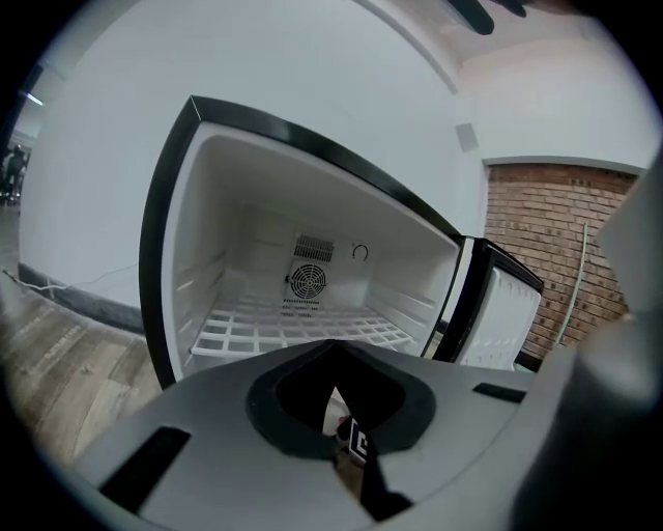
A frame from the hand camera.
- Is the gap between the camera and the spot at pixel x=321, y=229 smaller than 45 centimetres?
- yep
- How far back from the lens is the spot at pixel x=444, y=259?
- 25.0 centimetres
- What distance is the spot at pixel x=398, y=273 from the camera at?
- 34.1 centimetres
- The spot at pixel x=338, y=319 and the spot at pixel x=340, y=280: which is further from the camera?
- the spot at pixel x=340, y=280
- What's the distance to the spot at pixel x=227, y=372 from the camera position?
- 5.8 centimetres
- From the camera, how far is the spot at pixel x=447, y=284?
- 24.4 centimetres
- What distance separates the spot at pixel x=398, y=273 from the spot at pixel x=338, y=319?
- 17.0 centimetres
